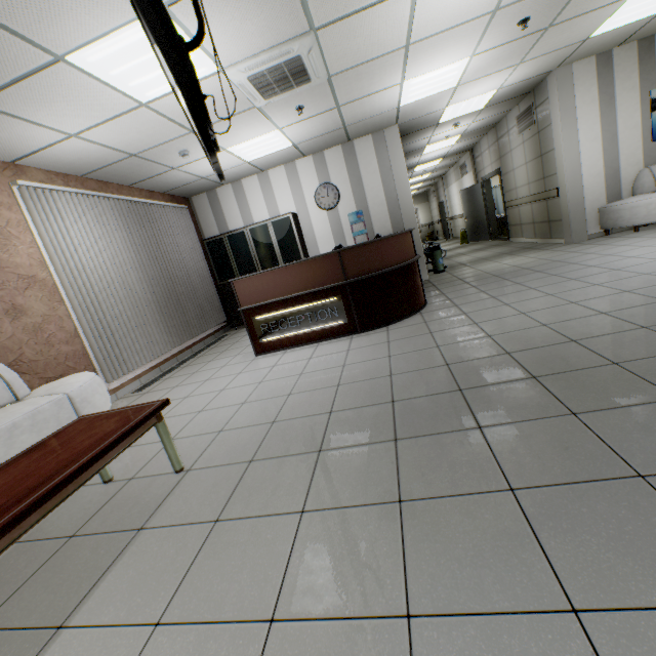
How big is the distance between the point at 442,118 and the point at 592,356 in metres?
6.87

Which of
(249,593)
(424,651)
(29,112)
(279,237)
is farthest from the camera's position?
(279,237)

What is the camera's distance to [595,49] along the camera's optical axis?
5.75 m

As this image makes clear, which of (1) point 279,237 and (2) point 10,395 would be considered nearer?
(2) point 10,395

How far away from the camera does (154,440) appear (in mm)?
3041

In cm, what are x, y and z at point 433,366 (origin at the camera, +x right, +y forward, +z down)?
(94, 294, 34)

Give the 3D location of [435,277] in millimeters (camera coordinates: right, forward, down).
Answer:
(2458, 7527, -1164)

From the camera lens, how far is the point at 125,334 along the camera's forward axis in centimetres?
507

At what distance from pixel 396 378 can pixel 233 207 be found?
6553 mm

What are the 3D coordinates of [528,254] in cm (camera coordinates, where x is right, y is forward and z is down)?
(431, 705, -158)

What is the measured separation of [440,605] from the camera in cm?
111

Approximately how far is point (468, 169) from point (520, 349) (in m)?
12.3

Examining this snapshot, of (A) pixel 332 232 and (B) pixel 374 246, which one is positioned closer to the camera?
(B) pixel 374 246

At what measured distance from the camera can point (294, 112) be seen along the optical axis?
4887 mm

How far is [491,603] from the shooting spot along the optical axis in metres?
1.07

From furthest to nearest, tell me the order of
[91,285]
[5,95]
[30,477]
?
[91,285]
[5,95]
[30,477]

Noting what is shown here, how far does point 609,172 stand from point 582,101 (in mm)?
1444

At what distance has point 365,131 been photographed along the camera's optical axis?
262 inches

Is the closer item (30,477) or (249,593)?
(249,593)

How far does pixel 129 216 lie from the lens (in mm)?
5699

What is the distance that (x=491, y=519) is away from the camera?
4.46ft

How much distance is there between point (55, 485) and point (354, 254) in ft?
12.1

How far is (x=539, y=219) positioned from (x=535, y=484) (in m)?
8.56
